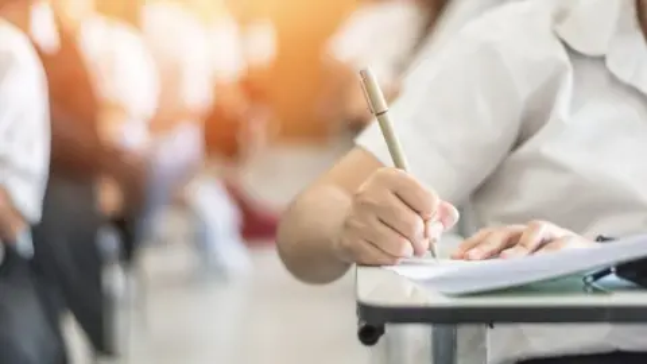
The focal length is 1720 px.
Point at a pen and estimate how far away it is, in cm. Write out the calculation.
Location: (384, 123)
Edges: (364, 69), (437, 256)
Size in pixels = √((437 - 364)² + (256 - 69)²) = 201 px
Actual size ≈ 13.8 cm
Distance = focal length × actual size / size in pixels = 1720 × 13.8 / 201 = 118.1 cm
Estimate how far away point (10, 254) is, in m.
1.686
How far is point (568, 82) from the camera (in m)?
1.334
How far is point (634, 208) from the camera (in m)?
1.302
